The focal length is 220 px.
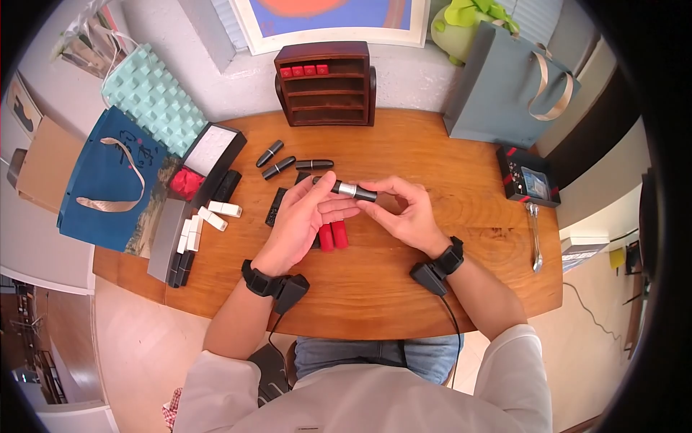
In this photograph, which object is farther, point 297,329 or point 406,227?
point 297,329

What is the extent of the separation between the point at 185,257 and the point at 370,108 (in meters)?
0.492

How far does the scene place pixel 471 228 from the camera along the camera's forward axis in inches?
14.11

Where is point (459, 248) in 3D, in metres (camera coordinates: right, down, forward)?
(0.218, 0.036, 0.295)

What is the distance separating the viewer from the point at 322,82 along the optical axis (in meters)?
0.341

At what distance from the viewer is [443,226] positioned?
0.370 metres

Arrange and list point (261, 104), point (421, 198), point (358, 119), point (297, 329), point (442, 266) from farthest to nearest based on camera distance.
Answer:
point (261, 104), point (358, 119), point (297, 329), point (442, 266), point (421, 198)

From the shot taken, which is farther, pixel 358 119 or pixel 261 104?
pixel 261 104

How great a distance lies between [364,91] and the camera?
1.138ft

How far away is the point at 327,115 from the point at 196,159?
322 mm

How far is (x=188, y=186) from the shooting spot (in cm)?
42.7

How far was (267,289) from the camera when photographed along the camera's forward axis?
1.019 feet

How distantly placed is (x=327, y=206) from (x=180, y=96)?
16.55 inches

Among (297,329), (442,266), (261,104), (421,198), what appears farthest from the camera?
(261,104)

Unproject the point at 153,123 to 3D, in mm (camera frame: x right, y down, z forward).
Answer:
(-363, -220, 343)

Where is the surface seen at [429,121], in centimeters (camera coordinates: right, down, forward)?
(26.0, -24.5, 43.7)

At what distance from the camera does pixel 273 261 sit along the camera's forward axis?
0.995 feet

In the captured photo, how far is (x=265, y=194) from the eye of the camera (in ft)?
1.427

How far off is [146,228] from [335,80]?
1.708 ft

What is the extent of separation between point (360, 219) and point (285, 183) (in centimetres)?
16.5

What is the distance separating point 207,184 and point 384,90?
0.443 m

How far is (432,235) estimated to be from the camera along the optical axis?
0.993 feet

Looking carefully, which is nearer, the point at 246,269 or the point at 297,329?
the point at 246,269
